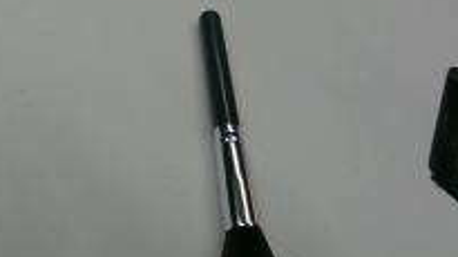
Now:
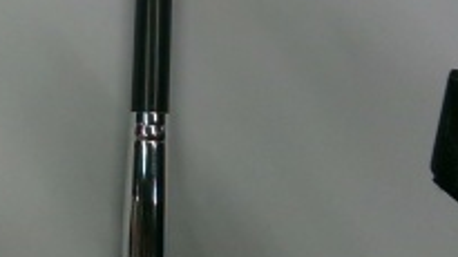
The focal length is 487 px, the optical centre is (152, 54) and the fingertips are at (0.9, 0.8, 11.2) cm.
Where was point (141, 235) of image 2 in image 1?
[239, 202]
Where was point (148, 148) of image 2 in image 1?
[234, 145]
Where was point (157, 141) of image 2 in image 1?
[237, 143]
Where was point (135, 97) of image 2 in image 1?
[215, 118]
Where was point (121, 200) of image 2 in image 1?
[216, 190]
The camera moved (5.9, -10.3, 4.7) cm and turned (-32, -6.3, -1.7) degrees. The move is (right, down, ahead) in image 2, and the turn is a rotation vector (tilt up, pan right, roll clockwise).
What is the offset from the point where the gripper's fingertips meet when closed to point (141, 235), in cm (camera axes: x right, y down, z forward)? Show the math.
In image 1: (239, 202)
Lens distortion: small
Corrected for the turn = (239, 202) rotated by (32, 6.3, 1.7) degrees = (295, -74)
Parallax in y = -74 − 235 = -309 px
Pixels from centre = -74 − 54 = -128 px
Depth = (focal length × move down − pixels from centre × move ahead) / parallax = (487 × (-10.3) − (-128) × 4.7) / (-309) = (-5016.1 − (-601.6)) / (-309) = -4414.5 / (-309) = 14.3 cm
Right of the camera = (x − centre x) × depth / focal length = (141 − 152) × 14.3 / 487 = -0.3 cm
Down from the camera = (y − centre y) × depth / focal length = (235 − 54) × 14.3 / 487 = 5.3 cm
Offset = (right, down, depth) − fingertips = (-0.3, 5.3, 14.3) − (0.9, 0.8, 11.2) = (-1.2, 4.5, 3.1) cm
Would the fingertips close on that exact spot? no
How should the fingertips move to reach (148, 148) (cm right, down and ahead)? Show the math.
In image 1: (234, 145)
Lens distortion: small
Corrected for the turn = (234, 145) rotated by (32, 6.3, 1.7) degrees = (299, -135)
Parallax in y = -135 − 148 = -283 px
Pixels from centre = -135 − 54 = -189 px
Depth = (focal length × move down − pixels from centre × move ahead) / parallax = (487 × (-10.3) − (-189) × 4.7) / (-283) = (-5016.1 − (-888.3)) / (-283) = -4127.8 / (-283) = 14.6 cm
Right of the camera = (x − centre x) × depth / focal length = (148 − 152) × 14.6 / 487 = -0.1 cm
Down from the camera = (y − centre y) × depth / focal length = (148 − 54) × 14.6 / 487 = 2.8 cm
Offset = (right, down, depth) − fingertips = (-0.1, 2.8, 14.6) − (0.9, 0.8, 11.2) = (-1.0, 2.0, 3.4) cm
Would the fingertips close on that exact spot? no
